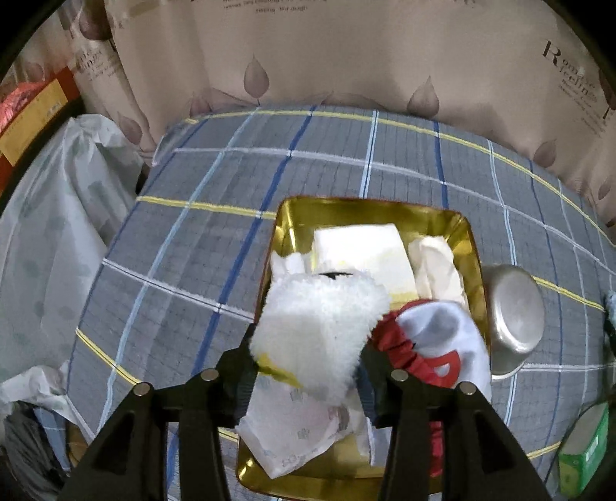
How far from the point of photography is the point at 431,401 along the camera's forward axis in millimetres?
64

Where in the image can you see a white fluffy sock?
[319,323]

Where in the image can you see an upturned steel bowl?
(512, 316)

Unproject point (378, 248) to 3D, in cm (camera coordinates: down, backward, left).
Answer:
(-1.2, -16.0, -5.2)

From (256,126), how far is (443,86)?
1.000ft

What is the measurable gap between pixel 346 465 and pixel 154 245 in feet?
1.007

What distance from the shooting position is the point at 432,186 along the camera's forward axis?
251 millimetres

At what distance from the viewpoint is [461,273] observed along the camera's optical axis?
180mm

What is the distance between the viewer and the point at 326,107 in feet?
1.090

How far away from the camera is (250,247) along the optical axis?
233mm

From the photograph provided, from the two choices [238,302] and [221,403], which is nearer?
[221,403]

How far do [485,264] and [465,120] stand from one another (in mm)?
253

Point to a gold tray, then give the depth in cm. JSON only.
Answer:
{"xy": [369, 206], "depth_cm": 19.4}

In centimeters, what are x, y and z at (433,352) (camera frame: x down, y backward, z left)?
(4.6, -10.6, -6.8)

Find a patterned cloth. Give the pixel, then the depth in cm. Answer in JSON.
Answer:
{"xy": [296, 427], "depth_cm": 12.7}

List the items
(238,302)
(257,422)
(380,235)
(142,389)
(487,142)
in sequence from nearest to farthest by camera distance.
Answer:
(142,389) < (257,422) < (380,235) < (238,302) < (487,142)

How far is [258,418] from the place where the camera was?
0.401 ft

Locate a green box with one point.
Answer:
[585,454]

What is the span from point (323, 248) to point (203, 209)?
0.580 feet

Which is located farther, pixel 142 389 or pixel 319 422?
pixel 319 422

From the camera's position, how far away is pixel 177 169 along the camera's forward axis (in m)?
0.304

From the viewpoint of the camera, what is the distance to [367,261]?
155mm
